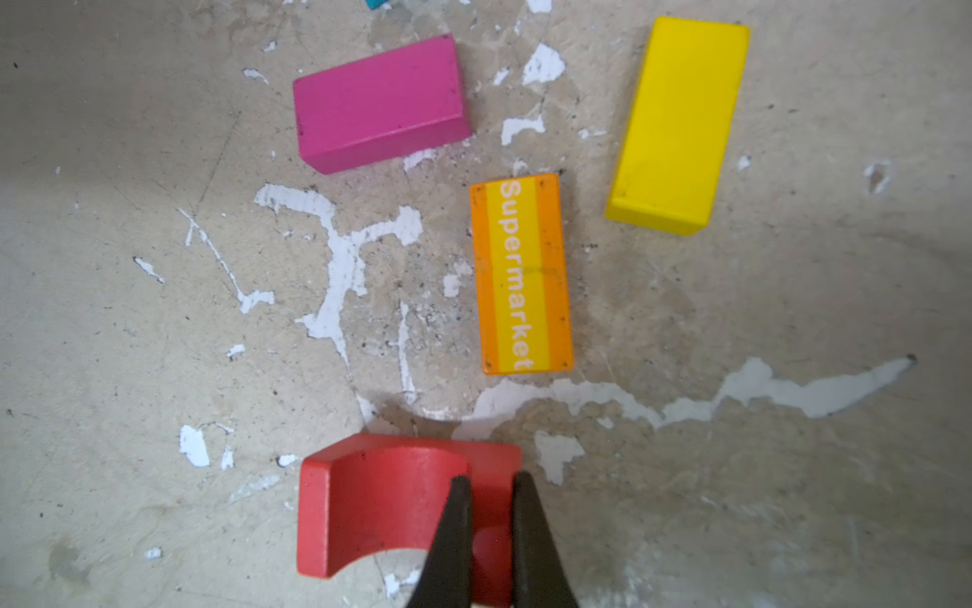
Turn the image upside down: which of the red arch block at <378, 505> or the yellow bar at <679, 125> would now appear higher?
the red arch block
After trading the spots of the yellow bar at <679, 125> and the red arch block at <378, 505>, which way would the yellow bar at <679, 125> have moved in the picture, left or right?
left
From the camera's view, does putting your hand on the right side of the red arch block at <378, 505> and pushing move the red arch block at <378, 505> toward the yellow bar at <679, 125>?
no
